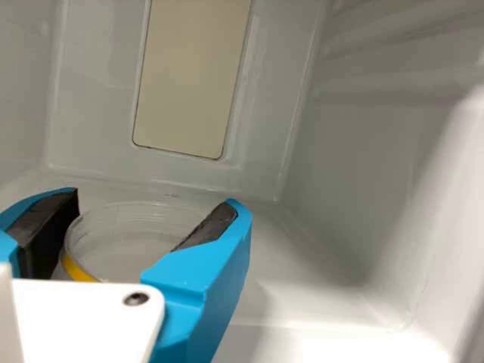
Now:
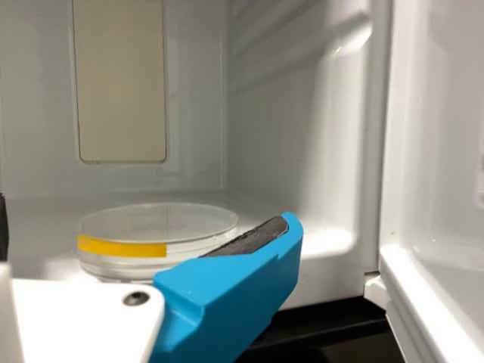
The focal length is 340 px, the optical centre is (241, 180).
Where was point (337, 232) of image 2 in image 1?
[428, 342]
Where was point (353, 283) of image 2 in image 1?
out of view
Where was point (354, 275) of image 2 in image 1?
out of view
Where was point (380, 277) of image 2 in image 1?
out of view
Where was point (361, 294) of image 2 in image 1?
out of view
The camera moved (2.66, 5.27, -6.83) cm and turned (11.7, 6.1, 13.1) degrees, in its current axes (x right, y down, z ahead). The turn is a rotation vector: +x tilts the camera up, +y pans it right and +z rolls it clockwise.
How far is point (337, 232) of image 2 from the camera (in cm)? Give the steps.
Match in image 1: (428, 342)
Lens distortion: small
Corrected for the turn = (428, 342) rotated by (-11.7, -6.1, -13.1) degrees = (442, 376)
Disparity in y = 376 - 232 = 144 px
Pixels from centre = 376 - 180 = 196 px
Depth = (focal length * move down - pixels from centre * move ahead) / disparity = (340 * 5.27 - 196 * (-6.83)) / 144 = (1791.8 - (-1338.68)) / 144 = 3130.48 / 144 = 21.7 cm
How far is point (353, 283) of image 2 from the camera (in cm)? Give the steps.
Match in image 1: out of view, so can't triangulate
Depth by eye ≈ 20.5 cm
